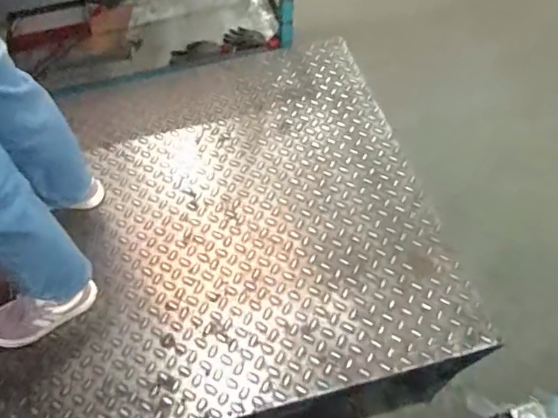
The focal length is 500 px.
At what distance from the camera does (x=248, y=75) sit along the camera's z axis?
1.532m

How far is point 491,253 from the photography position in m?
1.654

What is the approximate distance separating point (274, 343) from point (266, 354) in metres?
0.030

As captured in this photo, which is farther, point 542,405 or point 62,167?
point 62,167

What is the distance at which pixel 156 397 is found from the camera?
107.4 cm

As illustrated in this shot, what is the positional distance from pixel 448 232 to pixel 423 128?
41.3cm

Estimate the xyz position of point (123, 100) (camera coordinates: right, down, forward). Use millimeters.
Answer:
(-476, -332, 1474)

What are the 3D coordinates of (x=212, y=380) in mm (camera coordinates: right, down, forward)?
(-147, 368, 1100)

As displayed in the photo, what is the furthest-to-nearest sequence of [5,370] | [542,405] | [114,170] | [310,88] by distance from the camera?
1. [310,88]
2. [114,170]
3. [5,370]
4. [542,405]

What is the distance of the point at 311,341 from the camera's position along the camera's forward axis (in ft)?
3.759

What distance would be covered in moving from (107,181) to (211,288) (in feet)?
1.355

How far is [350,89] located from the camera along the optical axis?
1515mm

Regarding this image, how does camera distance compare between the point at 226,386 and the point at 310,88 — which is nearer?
the point at 226,386

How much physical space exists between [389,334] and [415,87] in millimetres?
1143

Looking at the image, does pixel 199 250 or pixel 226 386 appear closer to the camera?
pixel 226 386

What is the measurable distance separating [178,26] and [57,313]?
1.143 m

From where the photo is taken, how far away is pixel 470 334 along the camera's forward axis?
117.1 cm

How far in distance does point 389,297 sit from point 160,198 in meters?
0.619

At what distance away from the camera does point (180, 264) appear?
1.219 m

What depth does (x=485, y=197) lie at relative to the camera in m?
1.695

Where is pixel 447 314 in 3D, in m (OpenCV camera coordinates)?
(0.378, 0.237, 1.195)

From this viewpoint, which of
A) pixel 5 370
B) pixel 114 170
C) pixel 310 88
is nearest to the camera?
pixel 5 370

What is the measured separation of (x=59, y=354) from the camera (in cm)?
111.0
